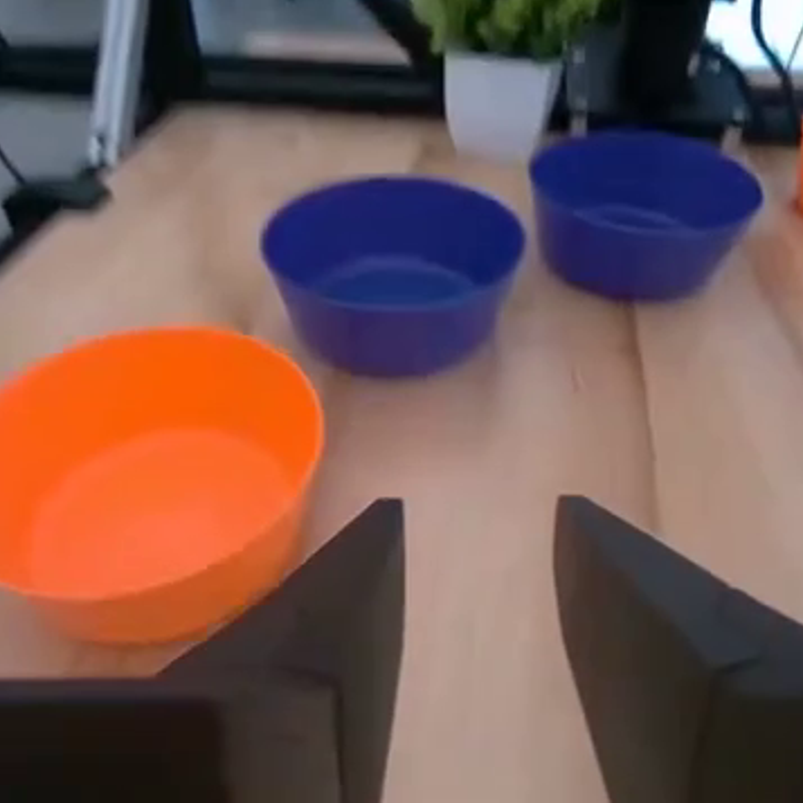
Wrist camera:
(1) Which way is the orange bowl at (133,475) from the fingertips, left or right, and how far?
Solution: 11.8 centimetres to the left, roughly.
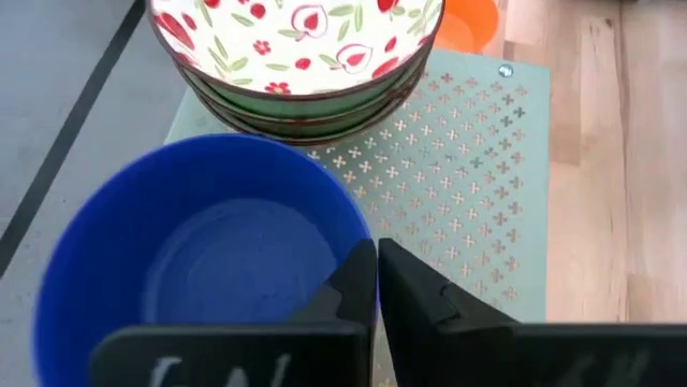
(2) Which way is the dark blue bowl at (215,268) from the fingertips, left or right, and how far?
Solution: 7.3 centimetres to the left, roughly.
